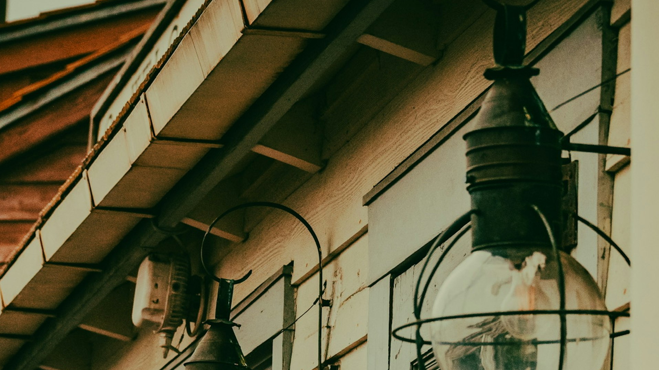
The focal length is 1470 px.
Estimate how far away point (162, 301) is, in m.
4.309
